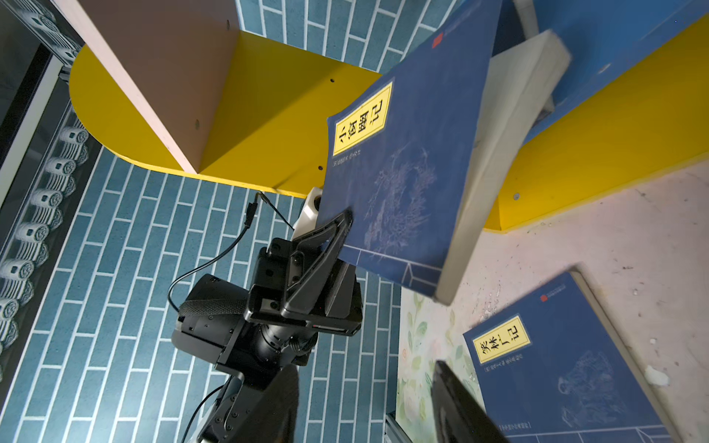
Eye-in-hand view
Input: How far must I push the gripper forward so the fingertips line up with the navy softcover book at <402, 136>? [centimetres] Number only.
Output: 9.1
Input: What lateral offset separates the navy softcover book at <402, 136> from the gripper's fingertips? [centimetres] Number only. Positive means left.
Output: -2.6
